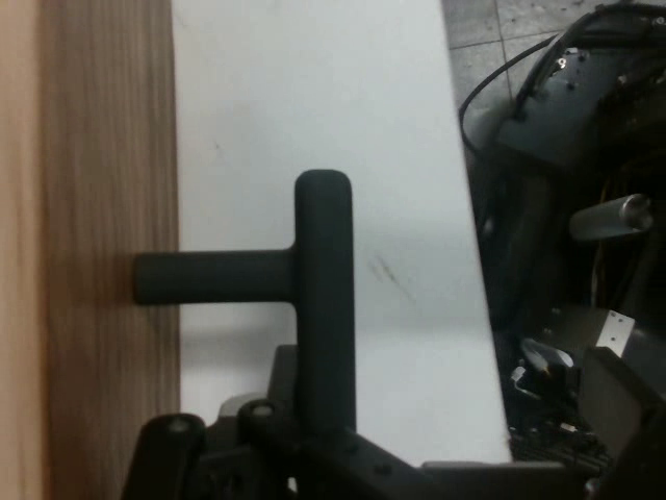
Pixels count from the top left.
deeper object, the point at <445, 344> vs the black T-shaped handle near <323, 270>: point at <445, 344>
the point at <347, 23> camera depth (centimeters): 23.8
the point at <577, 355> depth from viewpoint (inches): 20.5
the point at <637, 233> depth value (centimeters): 57.3
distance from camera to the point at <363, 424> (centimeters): 23.6
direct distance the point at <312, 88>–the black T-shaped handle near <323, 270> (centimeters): 12.3
